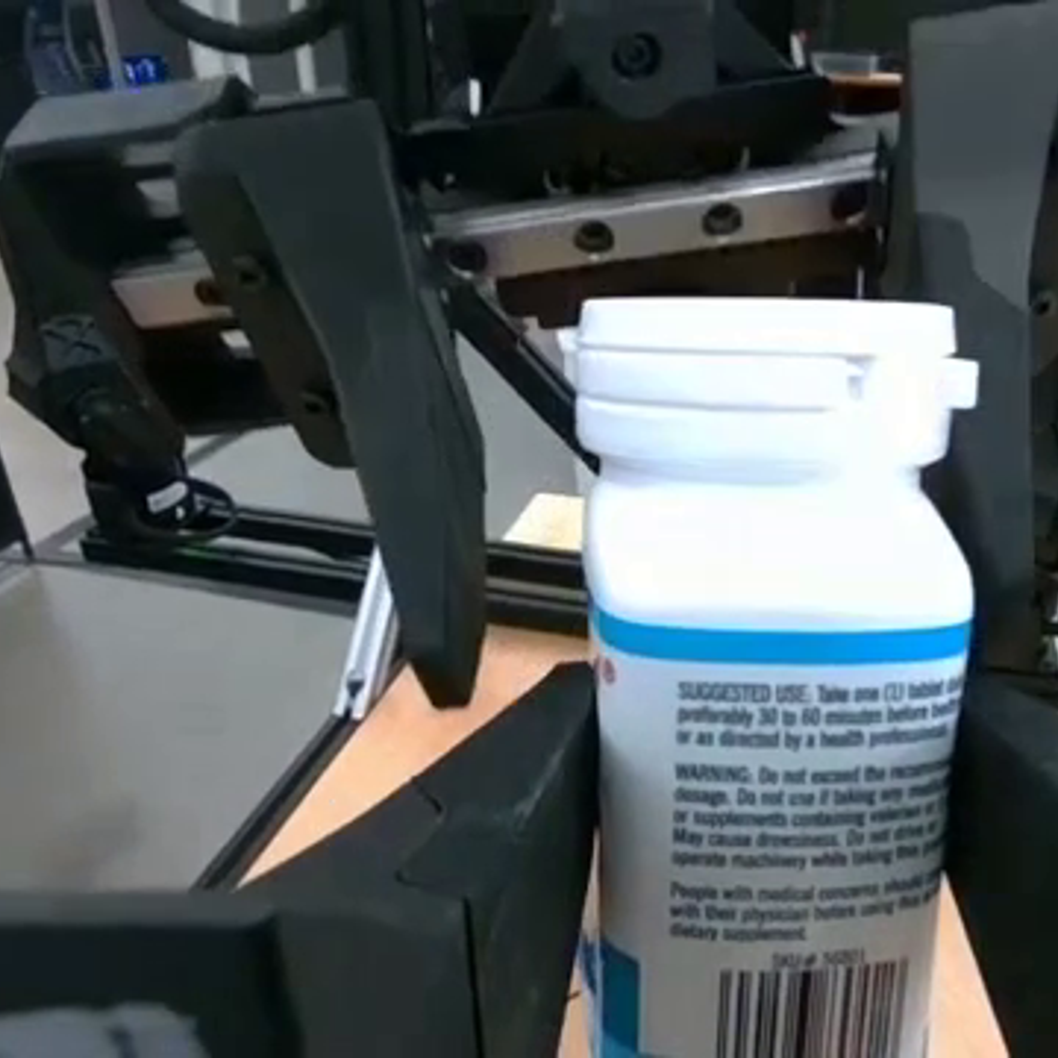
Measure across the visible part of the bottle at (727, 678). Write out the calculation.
True size ≈ 3.4 cm
Opposite edges: (598, 678), (962, 678)
Size in the image = 962 - 598 = 364 px
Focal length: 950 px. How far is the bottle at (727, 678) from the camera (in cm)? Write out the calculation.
Distance from the camera = focal length × true size / size in the image = 950 × 3.4 / 364 = 8.9 cm
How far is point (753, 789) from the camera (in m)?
0.086
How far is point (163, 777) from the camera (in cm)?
165.6
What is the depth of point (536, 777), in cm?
7.5
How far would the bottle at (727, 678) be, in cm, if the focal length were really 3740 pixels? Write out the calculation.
Distance from the camera = focal length × true size / size in the image = 3740 × 3.4 / 364 = 34.9 cm
